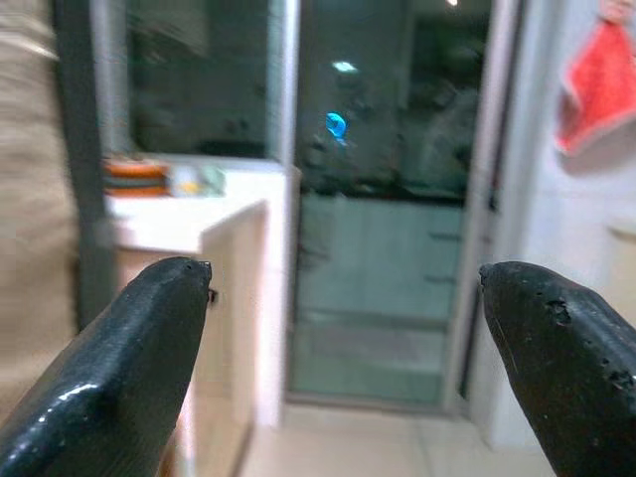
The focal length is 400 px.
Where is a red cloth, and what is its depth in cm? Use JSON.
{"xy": [599, 104], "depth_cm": 88.5}
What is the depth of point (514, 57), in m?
1.075
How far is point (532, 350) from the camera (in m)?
0.079
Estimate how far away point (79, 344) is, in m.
0.065
